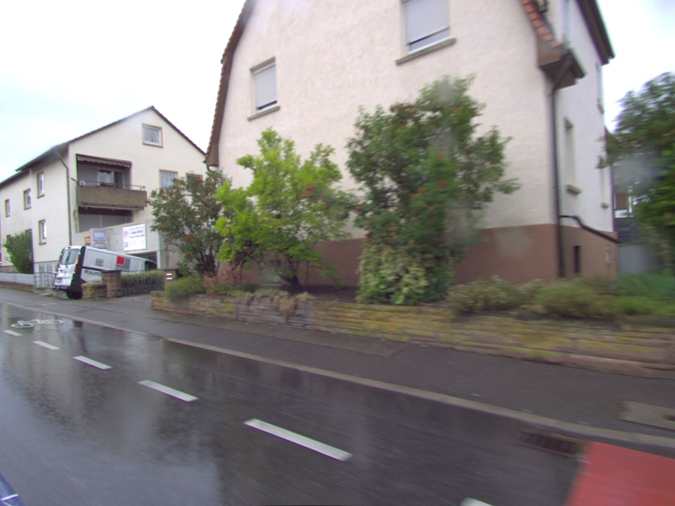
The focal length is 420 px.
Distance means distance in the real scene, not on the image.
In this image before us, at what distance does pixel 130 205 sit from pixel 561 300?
23401mm

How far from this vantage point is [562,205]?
291 inches

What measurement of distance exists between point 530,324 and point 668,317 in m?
1.29

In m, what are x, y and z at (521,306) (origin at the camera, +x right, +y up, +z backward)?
(2.38, -0.67, -5.65)

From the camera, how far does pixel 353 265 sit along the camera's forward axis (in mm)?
9741

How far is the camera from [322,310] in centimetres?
733

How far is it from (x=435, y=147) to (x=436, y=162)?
0.23 metres

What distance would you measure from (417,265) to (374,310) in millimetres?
969

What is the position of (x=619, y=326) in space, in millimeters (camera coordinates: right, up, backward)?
(3069, -777, -4817)

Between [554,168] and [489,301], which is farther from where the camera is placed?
[554,168]

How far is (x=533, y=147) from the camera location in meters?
7.53

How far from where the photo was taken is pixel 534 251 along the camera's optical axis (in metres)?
7.50

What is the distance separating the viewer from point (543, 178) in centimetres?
740

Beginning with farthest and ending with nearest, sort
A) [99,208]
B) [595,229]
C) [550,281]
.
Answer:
1. [99,208]
2. [595,229]
3. [550,281]

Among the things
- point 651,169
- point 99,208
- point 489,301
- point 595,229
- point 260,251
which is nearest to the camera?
point 489,301

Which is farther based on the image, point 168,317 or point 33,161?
point 33,161

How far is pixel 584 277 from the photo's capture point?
20.1 ft

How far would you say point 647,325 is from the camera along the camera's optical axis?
15.4 ft

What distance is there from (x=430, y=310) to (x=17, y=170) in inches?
1128

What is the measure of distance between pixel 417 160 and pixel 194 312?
628 centimetres

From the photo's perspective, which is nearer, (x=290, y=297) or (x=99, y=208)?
(x=290, y=297)

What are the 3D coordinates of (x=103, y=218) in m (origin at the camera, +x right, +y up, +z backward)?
(-13.72, 1.99, -23.86)

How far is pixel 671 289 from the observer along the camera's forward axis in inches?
218
